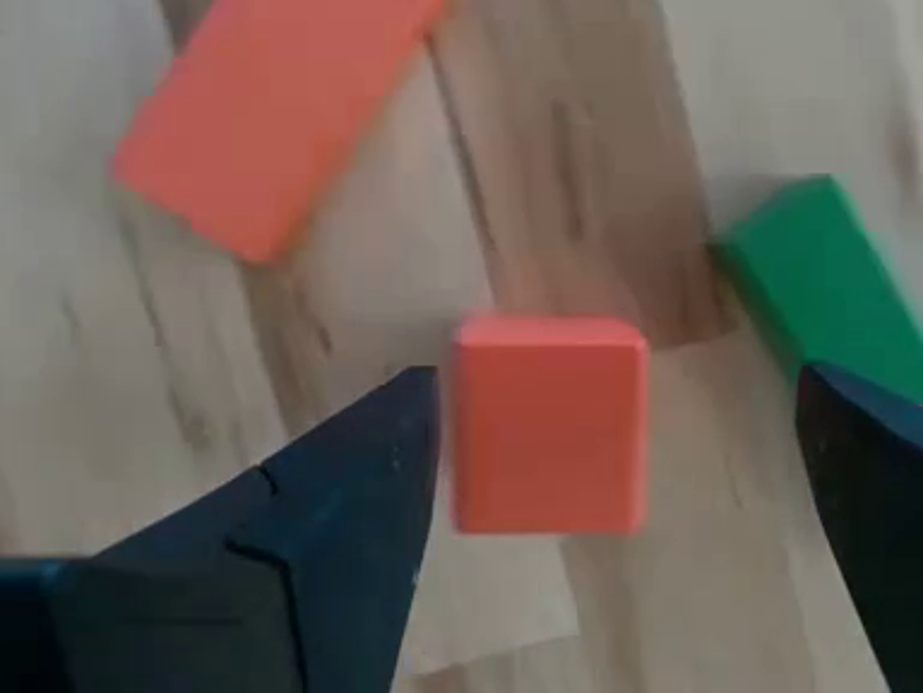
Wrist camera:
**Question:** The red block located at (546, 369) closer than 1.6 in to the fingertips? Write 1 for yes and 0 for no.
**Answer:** 1

